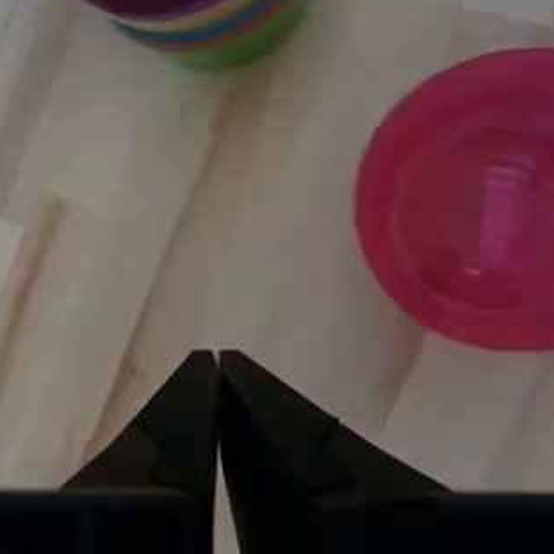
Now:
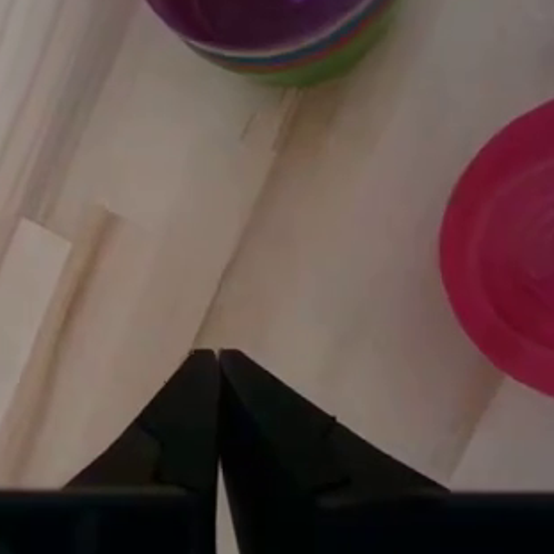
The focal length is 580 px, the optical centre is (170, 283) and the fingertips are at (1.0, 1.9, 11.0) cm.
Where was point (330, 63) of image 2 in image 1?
[253, 39]
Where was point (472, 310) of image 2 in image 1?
[391, 272]
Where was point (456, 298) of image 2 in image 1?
[373, 259]
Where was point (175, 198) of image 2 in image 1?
[120, 182]
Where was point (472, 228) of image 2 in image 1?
[391, 198]
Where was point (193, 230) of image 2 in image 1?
[137, 212]
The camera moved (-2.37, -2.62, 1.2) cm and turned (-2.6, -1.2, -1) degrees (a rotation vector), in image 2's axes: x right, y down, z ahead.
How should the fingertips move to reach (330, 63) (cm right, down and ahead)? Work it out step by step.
In image 1: (253, 39)
Lens distortion: small
Corrected for the turn = (253, 39) rotated by (2.6, 1.2, 1) degrees = (272, 8)
Parallax in x = 272 - 330 = -58 px
Pixels from centre = 272 - 170 = 102 px
Depth = (focal length * move right - pixels from centre * move ahead) / parallax = (580 * (-2.37) - 102 * 1.2) / (-58) = (-1374.6 - 122.4) / (-58) = -1497 / (-58) = 25.8 cm
Right of the camera ~ 7.2 cm
Down from the camera ~ -9.9 cm
Offset = (right, down, depth) - fingertips = (7.2, -9.9, 25.8) - (1.0, 1.9, 11.0) = (6.2, -11.8, 14.8) cm
Between the fingers? no
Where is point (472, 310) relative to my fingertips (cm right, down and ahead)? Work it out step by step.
In image 1: (391, 272)
Lens distortion: small
Corrected for the turn = (391, 272) rotated by (2.6, 1.2, 1) degrees = (406, 249)
Parallax in x = 406 - 472 = -66 px
Pixels from centre = 406 - 170 = 236 px
Depth = (focal length * move right - pixels from centre * move ahead) / parallax = (580 * (-2.37) - 236 * 1.2) / (-66) = (-1374.6 - 283.2) / (-66) = -1657.8 / (-66) = 25.1 cm
Right of the camera ~ 13.3 cm
Down from the camera ~ 1.2 cm
Offset = (right, down, depth) - fingertips = (13.3, 1.2, 25.1) - (1.0, 1.9, 11.0) = (12.3, -0.7, 14.1) cm
Between the fingers? no
